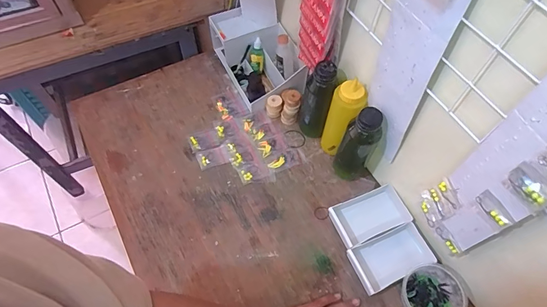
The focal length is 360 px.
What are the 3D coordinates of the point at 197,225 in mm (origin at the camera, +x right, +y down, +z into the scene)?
(-146, 138, 695)

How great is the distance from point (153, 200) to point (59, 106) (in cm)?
89.3

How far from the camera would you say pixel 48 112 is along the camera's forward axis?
144.8 centimetres

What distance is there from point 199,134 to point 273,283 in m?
0.35

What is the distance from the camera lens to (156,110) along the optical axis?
2.723 feet

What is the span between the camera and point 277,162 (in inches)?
29.91

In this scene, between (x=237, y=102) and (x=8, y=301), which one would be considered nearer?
(x=8, y=301)

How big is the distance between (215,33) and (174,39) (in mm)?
118

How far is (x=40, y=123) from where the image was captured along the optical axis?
1.52m

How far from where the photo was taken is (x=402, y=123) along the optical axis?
591mm

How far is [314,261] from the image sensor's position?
26.28 inches

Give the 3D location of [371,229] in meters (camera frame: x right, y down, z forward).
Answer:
(0.188, 0.147, 0.700)

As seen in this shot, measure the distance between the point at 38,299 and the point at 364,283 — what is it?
0.51 m

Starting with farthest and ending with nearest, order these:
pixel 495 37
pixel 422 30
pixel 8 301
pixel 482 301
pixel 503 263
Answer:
pixel 482 301 → pixel 503 263 → pixel 422 30 → pixel 495 37 → pixel 8 301

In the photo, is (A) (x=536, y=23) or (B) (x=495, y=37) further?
(B) (x=495, y=37)

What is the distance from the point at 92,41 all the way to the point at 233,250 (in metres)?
0.56

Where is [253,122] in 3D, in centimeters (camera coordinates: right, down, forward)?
(-4.4, -6.8, 80.0)

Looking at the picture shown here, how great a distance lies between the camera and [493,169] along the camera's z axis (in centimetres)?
44.5

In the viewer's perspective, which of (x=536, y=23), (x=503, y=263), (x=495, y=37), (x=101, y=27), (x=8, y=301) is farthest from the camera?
(x=101, y=27)

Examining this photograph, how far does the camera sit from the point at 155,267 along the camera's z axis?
25.90 inches

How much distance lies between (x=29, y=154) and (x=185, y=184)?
0.58 meters

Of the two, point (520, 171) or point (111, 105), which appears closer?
point (520, 171)

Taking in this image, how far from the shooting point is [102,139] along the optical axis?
77.8cm
